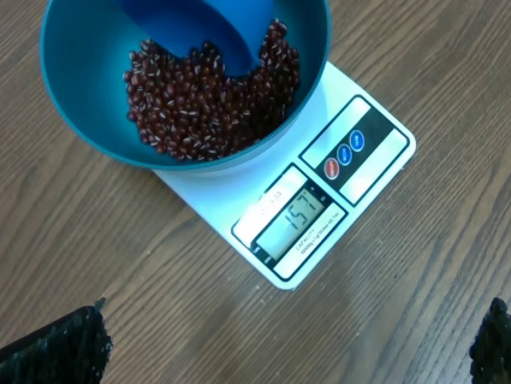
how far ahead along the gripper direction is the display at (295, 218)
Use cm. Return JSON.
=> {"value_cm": 17.4}
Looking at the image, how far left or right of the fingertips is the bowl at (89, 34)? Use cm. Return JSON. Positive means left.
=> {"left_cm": 13.6}
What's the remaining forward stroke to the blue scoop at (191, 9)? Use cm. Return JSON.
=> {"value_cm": 17.0}
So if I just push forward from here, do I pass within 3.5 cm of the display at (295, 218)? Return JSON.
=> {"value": false}
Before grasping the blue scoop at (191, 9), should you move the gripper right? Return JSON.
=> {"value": false}
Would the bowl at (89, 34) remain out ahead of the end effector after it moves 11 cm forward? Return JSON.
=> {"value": true}
